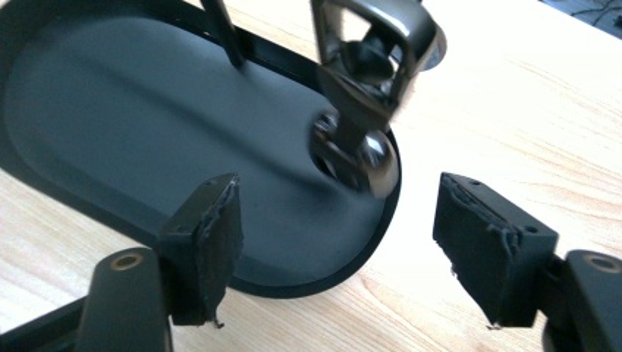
(1) What's the depth of point (x=499, y=131) in this frame?
Solution: The depth is 24.0 centimeters.
(2) Where along the depth axis is point (x=231, y=101), counting from the camera?
Solution: Somewhere near 23.7 centimeters.
(3) Please give distance of point (x=248, y=285) from point (x=66, y=289).
Solution: About 12.3 centimeters, straight-line.
(4) distance from camera to the black oval tray at (x=88, y=110)?
Solution: About 23.4 centimeters from the camera.
(5) Quick check: how far is point (x=499, y=131) from the black oval tray at (x=88, y=110)?
Solution: The distance is about 30.7 centimeters.
(6) How far into the scene is point (x=605, y=107), counting from the camera?
Solution: Around 24.5 centimeters.
(7) Point (x=66, y=289) is how far from the camera?
Solution: Its depth is about 21.5 centimeters.
(8) How far into the scene is point (x=520, y=185), counting from the camera?
Solution: 23.4 centimeters.
